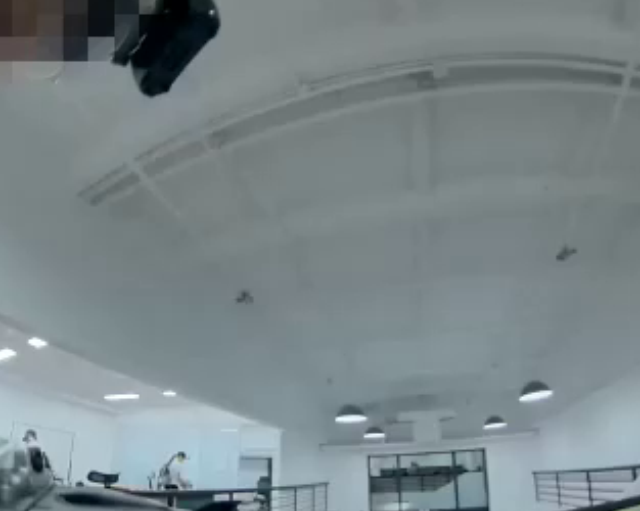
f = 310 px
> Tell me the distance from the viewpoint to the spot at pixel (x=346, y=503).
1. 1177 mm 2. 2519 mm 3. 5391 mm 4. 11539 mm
3
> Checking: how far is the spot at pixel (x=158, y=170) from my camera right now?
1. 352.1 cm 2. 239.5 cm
2
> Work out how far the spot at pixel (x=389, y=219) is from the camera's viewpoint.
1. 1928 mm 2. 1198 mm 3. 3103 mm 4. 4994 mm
3
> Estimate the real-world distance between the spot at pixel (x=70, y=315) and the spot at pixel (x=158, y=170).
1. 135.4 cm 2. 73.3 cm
1
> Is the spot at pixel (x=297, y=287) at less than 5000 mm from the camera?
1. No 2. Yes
2
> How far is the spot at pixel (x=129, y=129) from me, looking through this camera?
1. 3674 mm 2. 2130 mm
2
